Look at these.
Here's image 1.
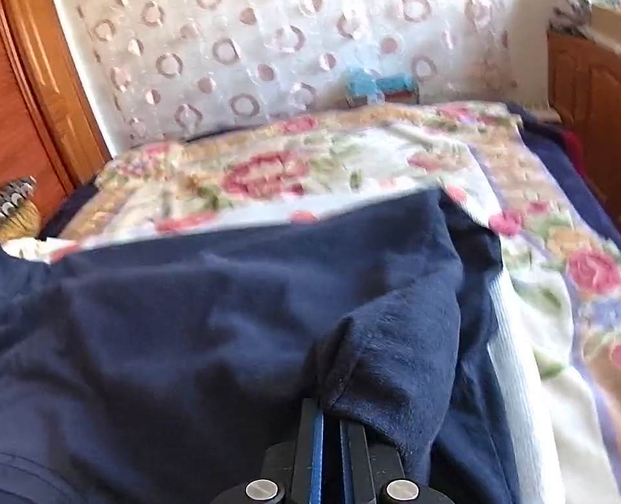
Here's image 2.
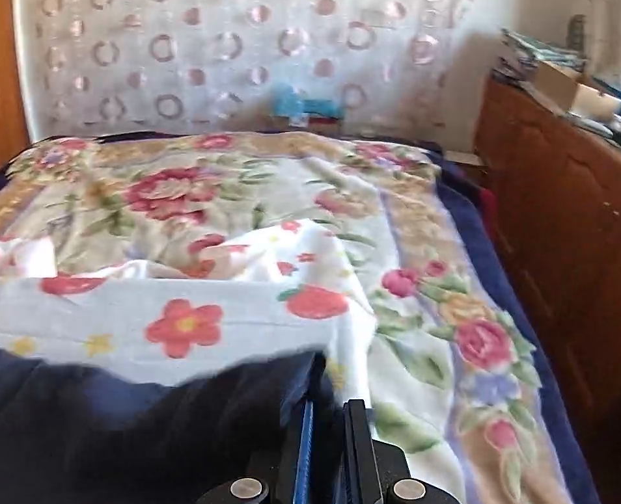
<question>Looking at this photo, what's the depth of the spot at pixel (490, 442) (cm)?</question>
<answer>44.5 centimeters</answer>
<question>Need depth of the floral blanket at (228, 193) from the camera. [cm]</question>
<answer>96.4 centimeters</answer>
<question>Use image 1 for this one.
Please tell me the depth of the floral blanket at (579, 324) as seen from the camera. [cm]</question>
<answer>45.7 centimeters</answer>
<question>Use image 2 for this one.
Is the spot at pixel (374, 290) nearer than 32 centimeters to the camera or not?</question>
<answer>no</answer>
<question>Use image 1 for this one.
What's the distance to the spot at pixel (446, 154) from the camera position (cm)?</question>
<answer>93.3 centimeters</answer>
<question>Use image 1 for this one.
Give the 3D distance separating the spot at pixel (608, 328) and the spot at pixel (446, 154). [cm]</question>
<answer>60.8 centimeters</answer>
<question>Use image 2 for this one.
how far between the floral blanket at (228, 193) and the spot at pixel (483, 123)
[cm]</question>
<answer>141.8 centimeters</answer>
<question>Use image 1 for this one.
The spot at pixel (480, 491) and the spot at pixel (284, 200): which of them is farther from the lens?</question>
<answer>the spot at pixel (284, 200)</answer>
